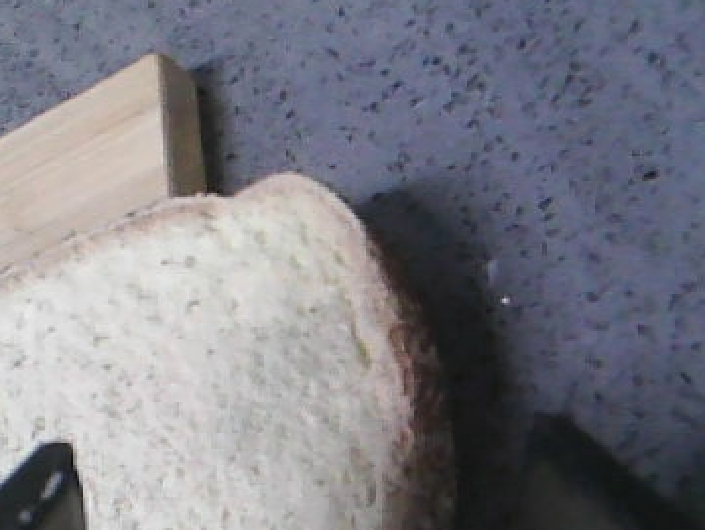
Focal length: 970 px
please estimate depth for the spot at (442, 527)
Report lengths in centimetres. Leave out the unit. 16.4
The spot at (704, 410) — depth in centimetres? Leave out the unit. 17.1
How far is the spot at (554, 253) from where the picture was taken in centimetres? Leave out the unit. 19.6
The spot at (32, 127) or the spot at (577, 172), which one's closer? spot at (577, 172)
